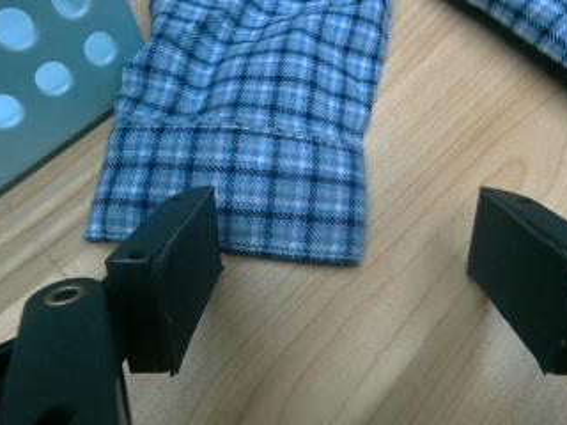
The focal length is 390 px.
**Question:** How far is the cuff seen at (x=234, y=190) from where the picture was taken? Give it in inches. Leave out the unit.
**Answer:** 4.2

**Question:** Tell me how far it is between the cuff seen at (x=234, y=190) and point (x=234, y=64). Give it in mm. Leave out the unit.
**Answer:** 45

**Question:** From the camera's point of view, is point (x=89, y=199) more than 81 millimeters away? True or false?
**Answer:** true

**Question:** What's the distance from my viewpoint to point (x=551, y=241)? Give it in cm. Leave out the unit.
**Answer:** 6.3

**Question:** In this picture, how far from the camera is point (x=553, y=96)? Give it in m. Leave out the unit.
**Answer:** 0.124

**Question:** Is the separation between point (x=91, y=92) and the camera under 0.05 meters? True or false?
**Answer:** false

